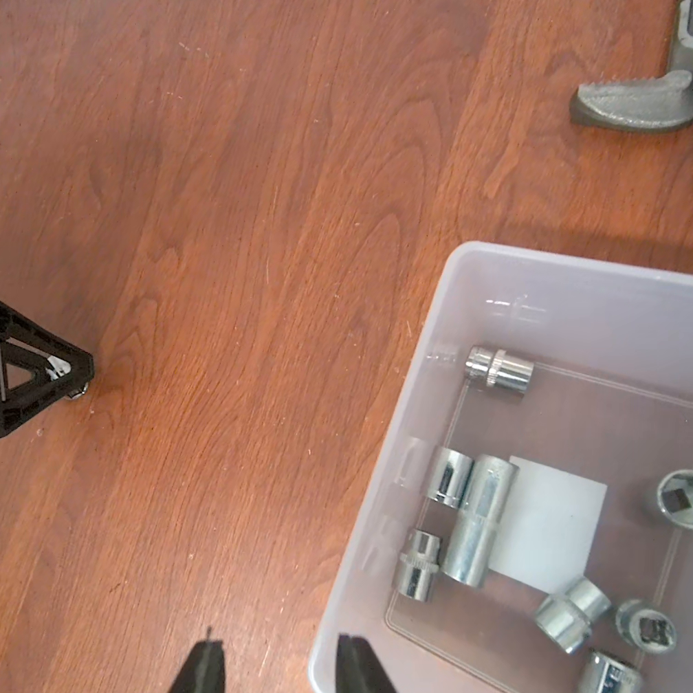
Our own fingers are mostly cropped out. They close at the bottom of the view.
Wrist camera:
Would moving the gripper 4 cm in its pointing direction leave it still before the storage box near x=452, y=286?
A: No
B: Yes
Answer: B
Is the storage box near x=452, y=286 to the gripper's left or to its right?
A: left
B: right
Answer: B
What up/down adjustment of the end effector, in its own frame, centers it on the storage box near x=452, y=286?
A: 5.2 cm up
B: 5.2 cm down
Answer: A
